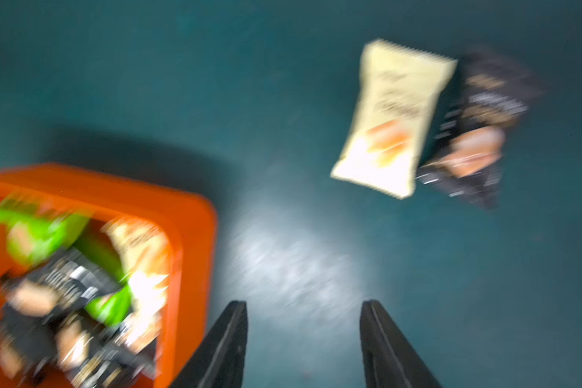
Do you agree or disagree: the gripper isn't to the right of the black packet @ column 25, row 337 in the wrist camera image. disagree
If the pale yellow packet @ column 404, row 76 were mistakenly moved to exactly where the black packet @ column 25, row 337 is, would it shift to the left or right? left
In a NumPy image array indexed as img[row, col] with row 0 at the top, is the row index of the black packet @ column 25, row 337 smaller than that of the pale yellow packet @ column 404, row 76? no
